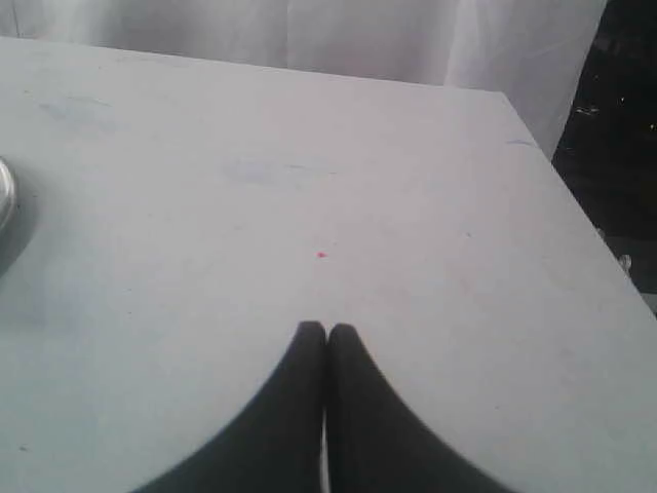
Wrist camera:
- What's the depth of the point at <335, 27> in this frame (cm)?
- It's roughly 68.8 cm from the lens.
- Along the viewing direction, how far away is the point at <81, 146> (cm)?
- About 48.1 cm.
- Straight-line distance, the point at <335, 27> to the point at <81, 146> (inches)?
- Close to 14.6 in.
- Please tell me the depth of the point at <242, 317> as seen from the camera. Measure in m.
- Maybe 0.325 m.
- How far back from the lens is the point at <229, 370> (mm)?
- Close to 293 mm.
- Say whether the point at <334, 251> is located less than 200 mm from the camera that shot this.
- no
